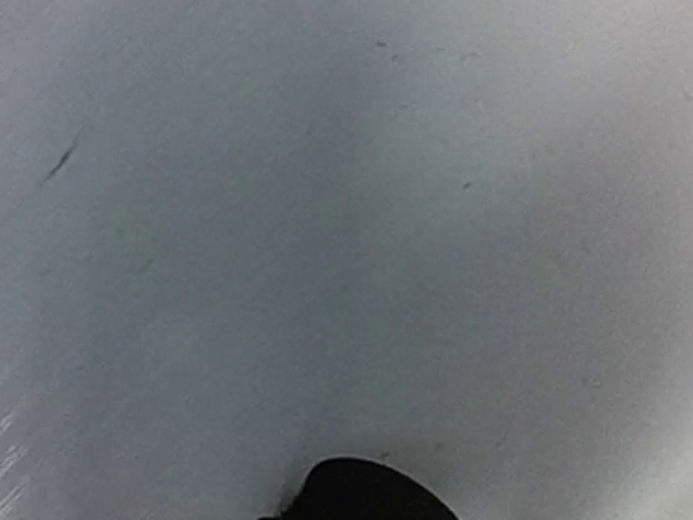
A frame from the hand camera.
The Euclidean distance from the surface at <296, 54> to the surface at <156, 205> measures 3.3 cm.
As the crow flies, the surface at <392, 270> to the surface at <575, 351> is 3.7 cm.
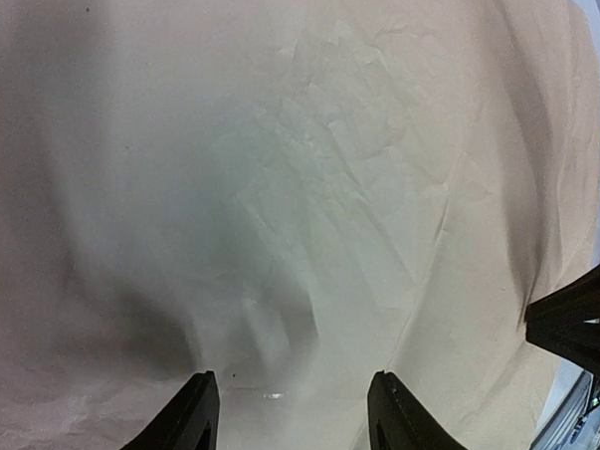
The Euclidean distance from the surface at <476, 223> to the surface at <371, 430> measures 11.4 cm.
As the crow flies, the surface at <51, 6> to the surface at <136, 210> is 7.3 cm.
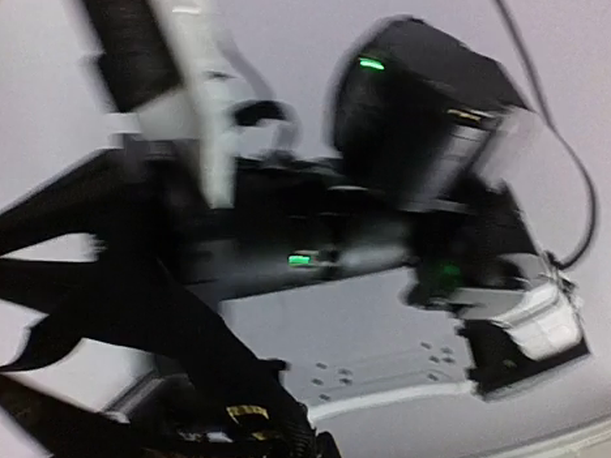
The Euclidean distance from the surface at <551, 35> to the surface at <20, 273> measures 74.9 cm.
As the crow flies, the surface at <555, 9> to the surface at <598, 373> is 60.5 cm.
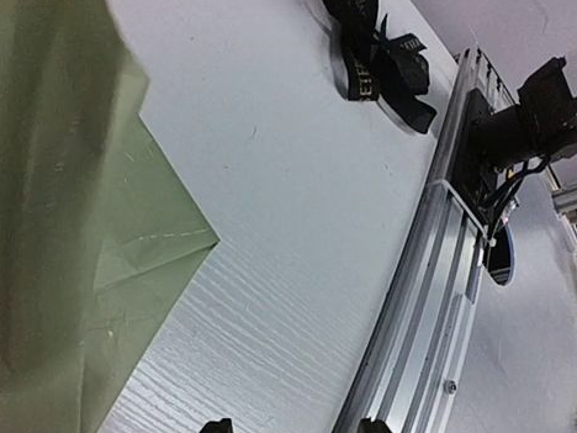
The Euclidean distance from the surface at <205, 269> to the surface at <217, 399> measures 6.7 cm.
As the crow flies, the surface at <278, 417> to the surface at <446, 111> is 38.3 cm.
